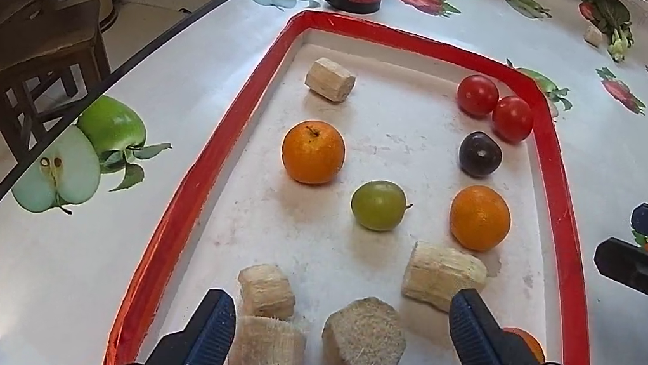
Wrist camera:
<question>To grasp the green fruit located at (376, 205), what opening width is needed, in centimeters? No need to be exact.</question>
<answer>3 cm wide.</answer>
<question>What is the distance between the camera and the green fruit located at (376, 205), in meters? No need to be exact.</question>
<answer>Its depth is about 0.19 m.</answer>
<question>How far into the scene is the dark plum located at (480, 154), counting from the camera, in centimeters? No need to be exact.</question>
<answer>Its depth is about 23 cm.</answer>
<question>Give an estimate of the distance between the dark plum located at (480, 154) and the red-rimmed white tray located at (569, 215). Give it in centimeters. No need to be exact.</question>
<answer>Best guess: 7 cm.</answer>
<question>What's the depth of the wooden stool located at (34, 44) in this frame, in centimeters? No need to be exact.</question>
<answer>Around 71 cm.</answer>
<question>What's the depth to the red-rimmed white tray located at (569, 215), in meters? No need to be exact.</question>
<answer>That's 0.20 m.</answer>
